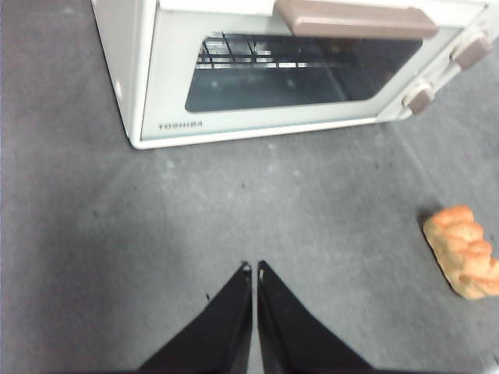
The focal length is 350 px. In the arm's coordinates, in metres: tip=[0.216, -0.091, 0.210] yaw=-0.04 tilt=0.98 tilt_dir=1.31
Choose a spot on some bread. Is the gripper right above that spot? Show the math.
Bread: pixel (454, 237)
Where the gripper would land: (183, 348)
Offset right in the image ≈ 0.283 m
Offset up in the image ≈ 0.120 m
Image right, in the arm's axes = (cos(yaw), sin(yaw)) = (cos(-0.04), sin(-0.04)) = (0.999, -0.040)
Image up, in the arm's axes = (-sin(yaw), cos(yaw)) = (0.040, 0.999)
Move = offset right × image right + offset up × image up = 0.283 × (0.999, -0.040) + 0.120 × (0.040, 0.999) = (0.288, 0.109) m
New position = tip + move = (0.216, -0.091) + (0.288, 0.109) = (0.504, 0.018) m
Distance to move = √(0.288² + 0.109²) = 0.308 m
Lined up (within 0.02 m)? 0.308 ≥ 0.02, so no
